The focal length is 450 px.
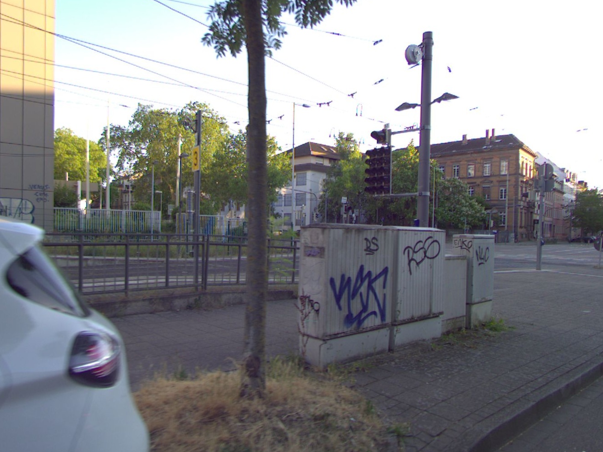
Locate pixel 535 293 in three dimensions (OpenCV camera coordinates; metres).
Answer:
(5.34, 1.50, 11.11)

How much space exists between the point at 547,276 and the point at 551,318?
25.9ft

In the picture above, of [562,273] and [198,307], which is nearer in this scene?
[198,307]

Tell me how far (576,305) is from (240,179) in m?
18.3

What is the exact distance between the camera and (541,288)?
12.0 metres

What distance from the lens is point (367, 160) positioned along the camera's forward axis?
13823mm

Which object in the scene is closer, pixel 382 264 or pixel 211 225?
pixel 382 264

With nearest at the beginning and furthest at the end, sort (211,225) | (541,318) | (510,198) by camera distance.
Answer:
1. (541,318)
2. (211,225)
3. (510,198)

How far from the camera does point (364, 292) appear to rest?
4.86m

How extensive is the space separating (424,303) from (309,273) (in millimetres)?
1867

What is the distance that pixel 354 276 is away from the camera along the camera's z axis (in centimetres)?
473

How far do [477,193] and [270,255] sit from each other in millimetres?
86462

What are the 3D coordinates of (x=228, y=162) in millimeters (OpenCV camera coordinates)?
(-10286, -8467, 62413)

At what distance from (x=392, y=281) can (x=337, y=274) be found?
95cm

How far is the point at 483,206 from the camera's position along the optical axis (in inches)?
2684

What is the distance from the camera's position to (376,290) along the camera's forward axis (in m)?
4.99

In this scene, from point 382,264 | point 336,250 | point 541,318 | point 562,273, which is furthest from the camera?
point 562,273

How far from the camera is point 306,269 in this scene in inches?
182

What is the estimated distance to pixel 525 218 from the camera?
8198cm

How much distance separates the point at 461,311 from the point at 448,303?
1.30 ft

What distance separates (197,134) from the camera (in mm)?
7537

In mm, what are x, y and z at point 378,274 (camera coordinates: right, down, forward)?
(813, 504, 5001)

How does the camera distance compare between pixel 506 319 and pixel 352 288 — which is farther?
pixel 506 319
